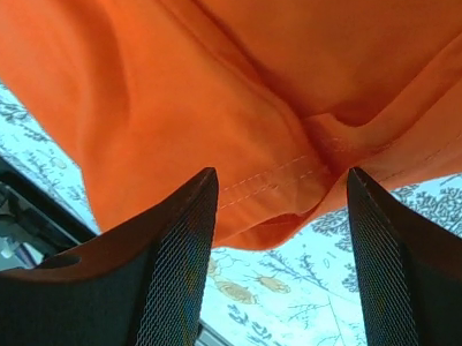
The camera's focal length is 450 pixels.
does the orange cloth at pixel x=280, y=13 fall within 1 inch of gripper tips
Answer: no
